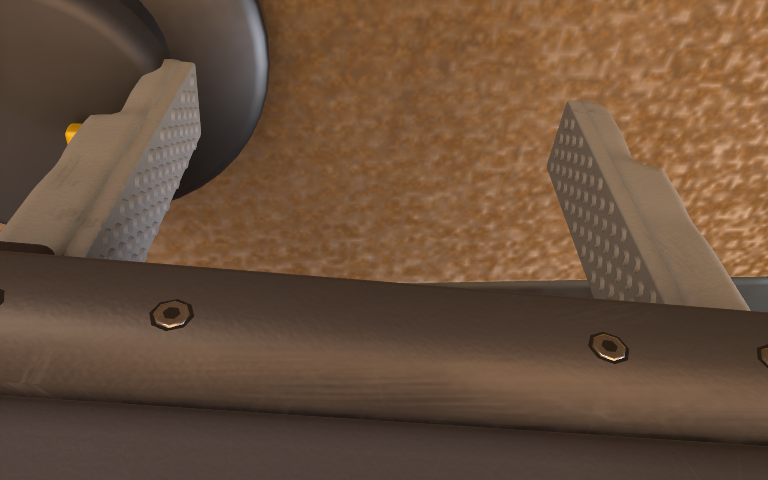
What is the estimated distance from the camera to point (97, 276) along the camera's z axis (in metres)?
0.07

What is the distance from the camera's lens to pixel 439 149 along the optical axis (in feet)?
0.73

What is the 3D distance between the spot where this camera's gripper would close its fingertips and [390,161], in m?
0.06

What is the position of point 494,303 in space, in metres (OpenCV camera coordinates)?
(0.014, 0.008, 0.078)

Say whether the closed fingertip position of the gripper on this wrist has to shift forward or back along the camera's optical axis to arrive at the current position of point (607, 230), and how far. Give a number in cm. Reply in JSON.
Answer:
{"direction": "back", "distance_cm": 3.6}

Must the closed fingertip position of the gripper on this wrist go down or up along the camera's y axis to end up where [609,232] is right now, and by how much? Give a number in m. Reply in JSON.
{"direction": "down", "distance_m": 0.030}

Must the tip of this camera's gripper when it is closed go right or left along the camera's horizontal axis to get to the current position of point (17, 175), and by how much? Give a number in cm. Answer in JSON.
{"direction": "left", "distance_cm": 8.9}

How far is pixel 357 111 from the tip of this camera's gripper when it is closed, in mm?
50

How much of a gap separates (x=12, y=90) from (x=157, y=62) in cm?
3.2

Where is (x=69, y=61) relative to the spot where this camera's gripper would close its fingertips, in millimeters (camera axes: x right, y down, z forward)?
(-68, -8, -22)

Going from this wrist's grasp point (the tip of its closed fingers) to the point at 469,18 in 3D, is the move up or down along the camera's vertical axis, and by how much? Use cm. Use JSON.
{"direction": "up", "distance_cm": 3.6}

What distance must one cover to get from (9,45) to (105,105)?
2.2 cm

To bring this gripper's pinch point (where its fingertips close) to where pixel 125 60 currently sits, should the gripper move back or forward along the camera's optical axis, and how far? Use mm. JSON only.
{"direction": "back", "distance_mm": 20}

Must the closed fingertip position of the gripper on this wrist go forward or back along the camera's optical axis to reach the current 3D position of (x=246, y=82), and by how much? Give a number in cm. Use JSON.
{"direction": "forward", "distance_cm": 2.4}

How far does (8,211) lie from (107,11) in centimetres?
6.1

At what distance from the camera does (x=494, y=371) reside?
2.76 inches

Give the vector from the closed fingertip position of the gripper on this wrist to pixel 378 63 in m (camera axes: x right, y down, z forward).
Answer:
(-0.001, -0.024, 0.038)

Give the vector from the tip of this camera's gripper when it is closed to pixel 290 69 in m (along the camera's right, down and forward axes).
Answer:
(-0.028, -0.022, 0.036)

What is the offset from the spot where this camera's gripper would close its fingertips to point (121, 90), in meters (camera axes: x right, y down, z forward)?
(-0.059, -0.003, -0.016)

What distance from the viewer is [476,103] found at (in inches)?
8.39
